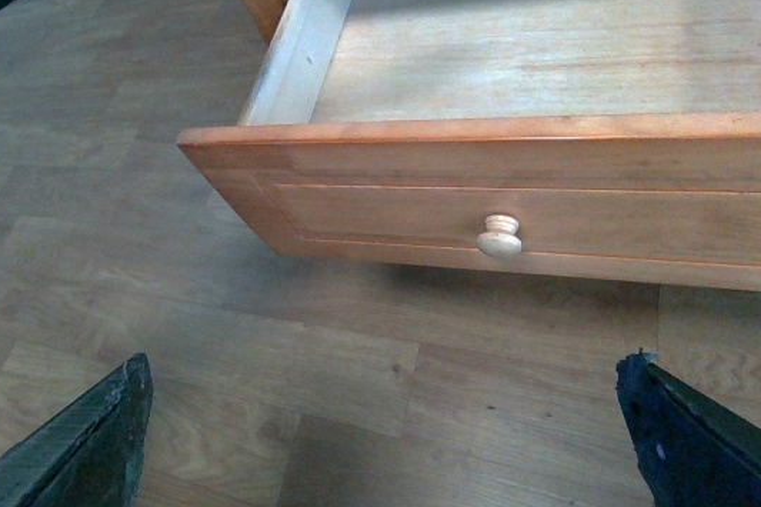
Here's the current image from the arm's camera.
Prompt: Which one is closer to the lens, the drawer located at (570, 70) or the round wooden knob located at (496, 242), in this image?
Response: That would be the round wooden knob.

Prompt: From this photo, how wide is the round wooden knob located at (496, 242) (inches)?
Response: Around 0.8 in across.

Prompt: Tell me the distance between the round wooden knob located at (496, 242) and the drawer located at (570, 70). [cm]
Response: I'd say 17.3 cm.

